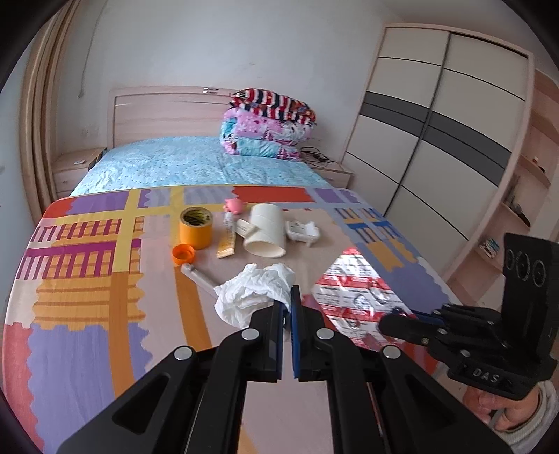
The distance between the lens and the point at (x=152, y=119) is 4 ft.
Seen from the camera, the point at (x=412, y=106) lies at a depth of 5 ft.
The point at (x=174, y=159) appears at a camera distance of 4 ft.
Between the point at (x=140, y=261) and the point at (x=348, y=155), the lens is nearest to the point at (x=140, y=261).
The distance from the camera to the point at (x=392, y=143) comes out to 6 ft.
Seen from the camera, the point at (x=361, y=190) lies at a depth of 7 ft.
